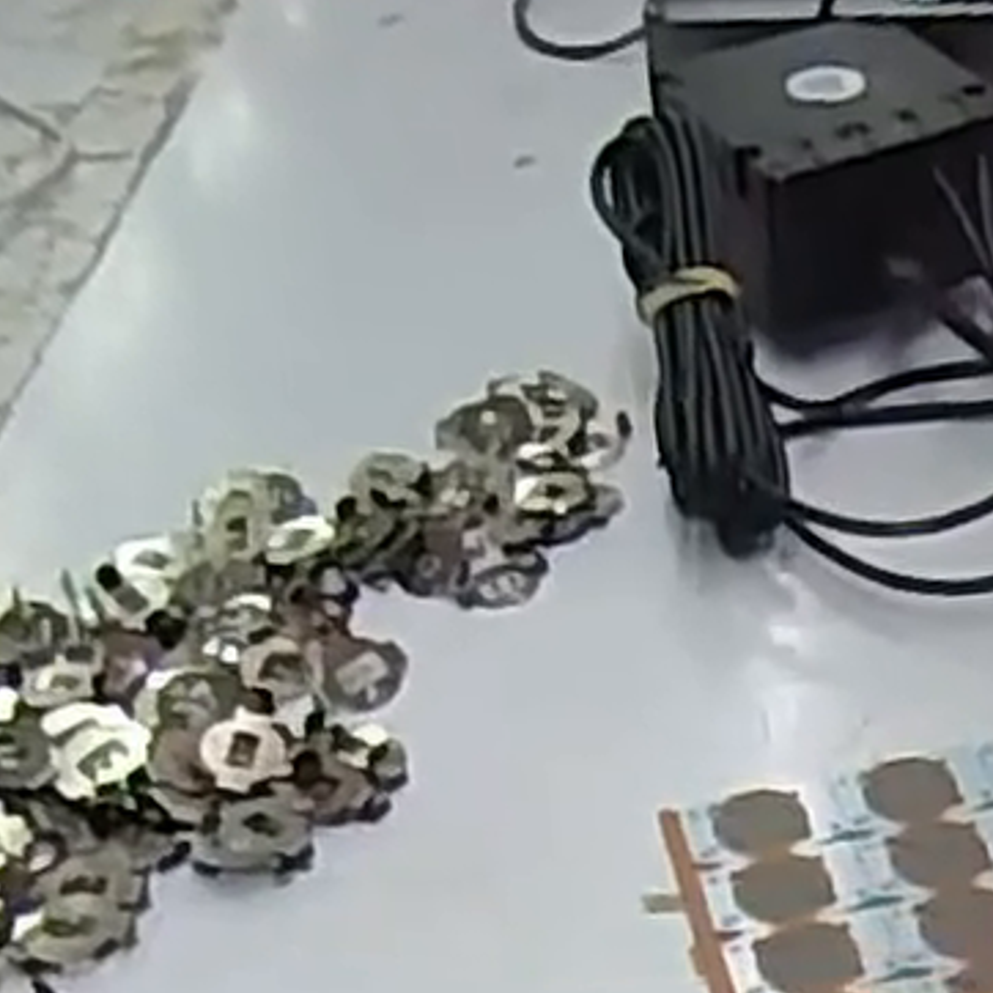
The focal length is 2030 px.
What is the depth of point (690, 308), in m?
0.461
